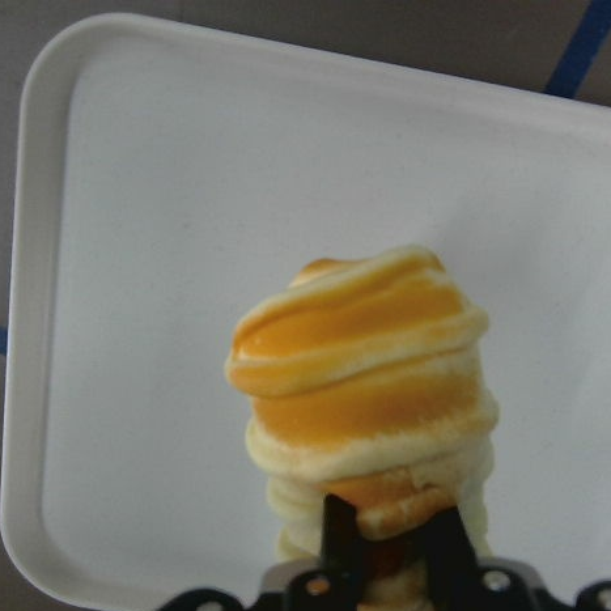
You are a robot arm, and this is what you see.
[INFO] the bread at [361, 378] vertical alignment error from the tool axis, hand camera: up 0.044 m
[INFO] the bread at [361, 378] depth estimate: 0.144 m
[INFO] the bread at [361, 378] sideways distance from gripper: left 0.008 m
